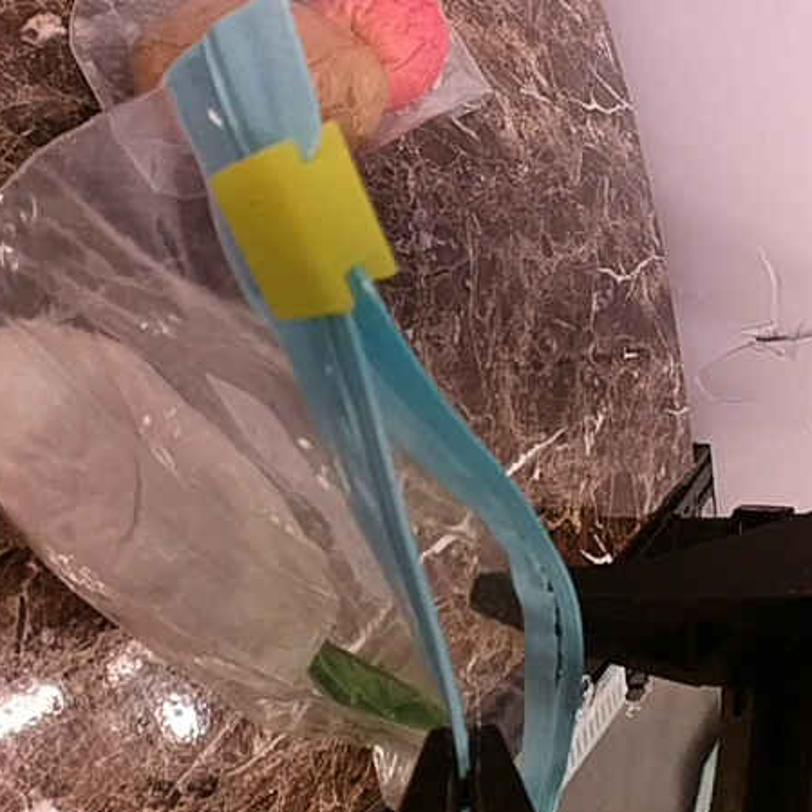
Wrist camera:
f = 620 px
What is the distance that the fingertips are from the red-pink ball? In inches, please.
9.2
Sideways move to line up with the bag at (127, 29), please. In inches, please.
4.7 left
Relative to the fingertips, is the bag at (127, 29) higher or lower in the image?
higher
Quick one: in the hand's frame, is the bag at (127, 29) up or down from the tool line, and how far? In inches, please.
5.7 up
